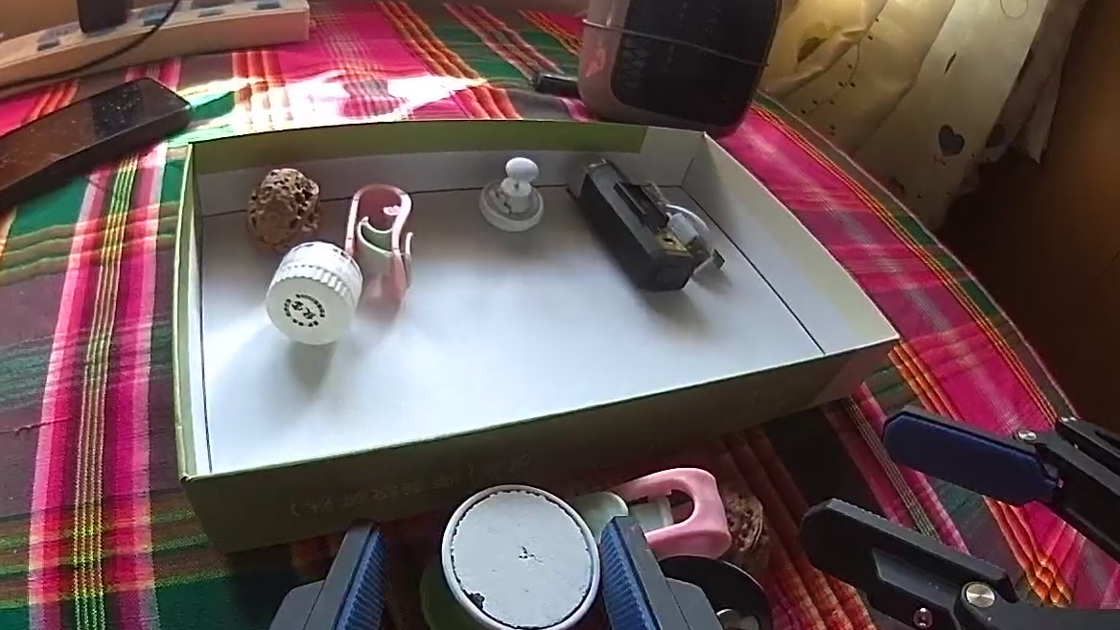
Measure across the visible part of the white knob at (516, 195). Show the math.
Physical size ~ 2.4 cm
Endpoints: (479, 201), (538, 192)
Size in the image = sqrt((538 - 479)**2 + (201 - 192)**2) = 60 px
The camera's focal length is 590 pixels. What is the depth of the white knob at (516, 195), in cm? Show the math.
Depth = focal length * physical size / size in the image = 590 * 2.4 / 60 = 23.6 cm
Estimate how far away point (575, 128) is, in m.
0.24
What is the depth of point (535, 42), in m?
0.43
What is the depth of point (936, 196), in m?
0.72
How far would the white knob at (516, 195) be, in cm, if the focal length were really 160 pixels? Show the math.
Depth = focal length * physical size / size in the image = 160 * 2.4 / 60 = 6.4 cm
